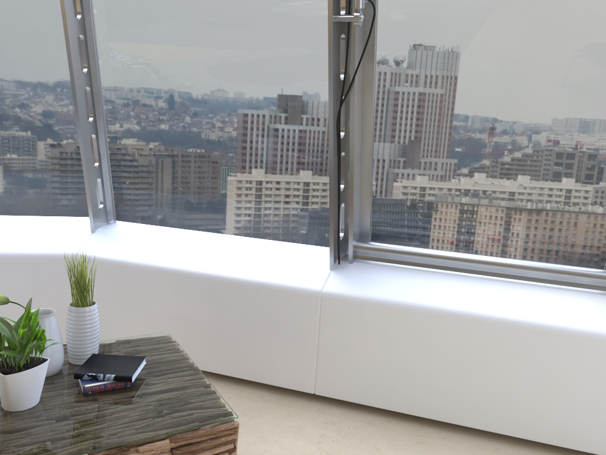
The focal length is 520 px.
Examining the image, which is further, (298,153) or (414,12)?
(298,153)

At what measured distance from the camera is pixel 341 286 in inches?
108

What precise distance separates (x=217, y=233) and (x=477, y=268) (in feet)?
5.37

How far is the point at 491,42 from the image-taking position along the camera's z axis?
8.10ft

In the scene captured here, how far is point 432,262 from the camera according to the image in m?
2.86

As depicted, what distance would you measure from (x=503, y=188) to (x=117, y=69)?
233cm

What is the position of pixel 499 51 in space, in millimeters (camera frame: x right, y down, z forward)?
(928, -830, 2474)

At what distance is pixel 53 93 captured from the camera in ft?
10.6

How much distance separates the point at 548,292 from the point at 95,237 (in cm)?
267

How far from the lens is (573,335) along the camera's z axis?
7.80 ft

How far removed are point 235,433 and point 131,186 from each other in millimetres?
2127

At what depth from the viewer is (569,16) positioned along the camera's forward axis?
2.33 metres

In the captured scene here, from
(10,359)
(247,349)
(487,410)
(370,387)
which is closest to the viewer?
(10,359)

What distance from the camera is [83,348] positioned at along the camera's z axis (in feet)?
7.12

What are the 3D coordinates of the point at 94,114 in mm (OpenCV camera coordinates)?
(-1312, -713, 3301)

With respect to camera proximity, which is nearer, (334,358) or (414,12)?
(414,12)

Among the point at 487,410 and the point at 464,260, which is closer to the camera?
the point at 487,410

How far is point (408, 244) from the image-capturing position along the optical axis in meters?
3.04

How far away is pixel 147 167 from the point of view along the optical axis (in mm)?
3399

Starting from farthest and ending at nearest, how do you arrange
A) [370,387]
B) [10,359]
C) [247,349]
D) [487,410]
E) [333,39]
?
[247,349] > [370,387] > [487,410] > [333,39] > [10,359]

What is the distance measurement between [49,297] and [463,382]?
2.42 metres

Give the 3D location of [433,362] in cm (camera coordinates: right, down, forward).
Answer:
(64, 67, 259)

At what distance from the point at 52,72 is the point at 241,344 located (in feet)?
6.55
